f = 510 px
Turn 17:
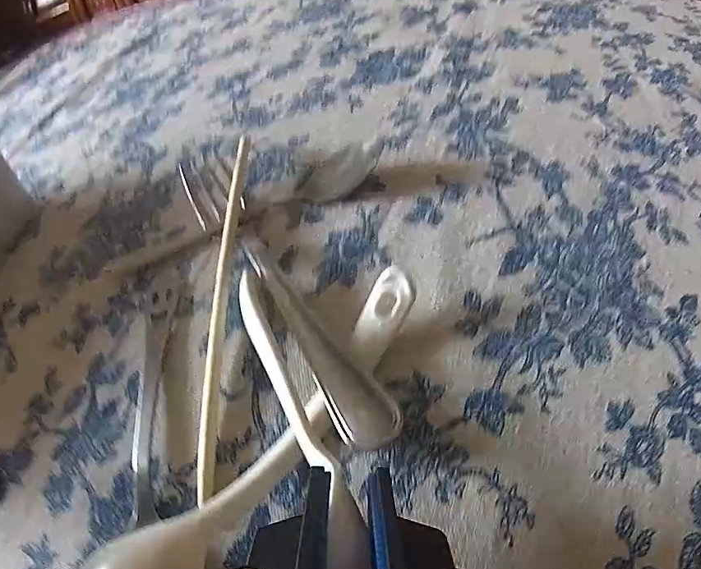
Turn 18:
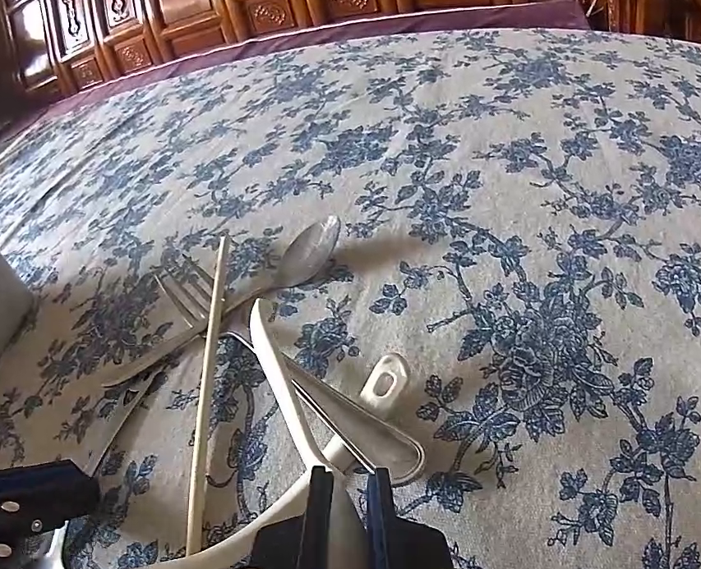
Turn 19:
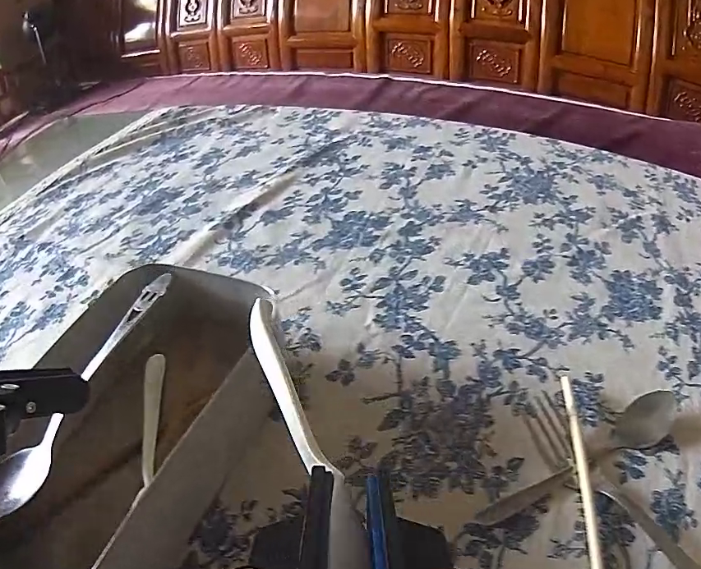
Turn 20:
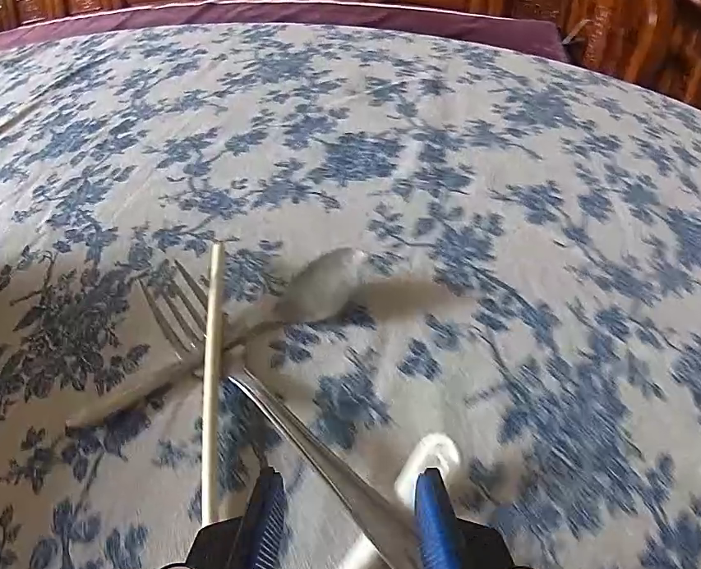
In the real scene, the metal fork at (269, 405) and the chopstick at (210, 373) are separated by 26 millimeters, point to point.
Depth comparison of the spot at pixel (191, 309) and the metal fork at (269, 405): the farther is the spot at pixel (191, 309).
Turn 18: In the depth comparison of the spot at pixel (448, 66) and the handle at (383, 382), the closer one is the handle at (383, 382).
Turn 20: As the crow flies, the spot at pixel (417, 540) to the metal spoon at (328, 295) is 114 millimeters.
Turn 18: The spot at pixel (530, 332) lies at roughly 200 millimeters from the camera.
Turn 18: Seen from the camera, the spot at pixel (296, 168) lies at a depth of 346 millimeters.
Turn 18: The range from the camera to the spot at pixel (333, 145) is 359 millimeters.
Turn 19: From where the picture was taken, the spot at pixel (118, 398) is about 295 millimeters away.
